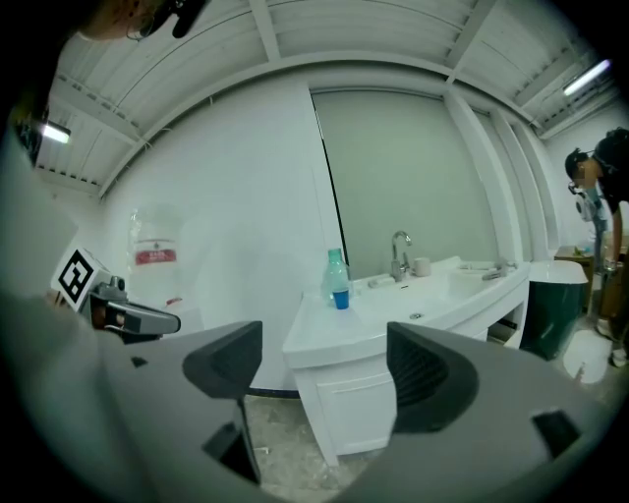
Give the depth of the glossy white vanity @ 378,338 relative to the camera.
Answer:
29.2 centimetres.
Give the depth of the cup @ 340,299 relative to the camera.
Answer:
56.0 centimetres.
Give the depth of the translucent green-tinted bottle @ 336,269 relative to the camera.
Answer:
68.0 centimetres.
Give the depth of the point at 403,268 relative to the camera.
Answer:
74.1 centimetres.
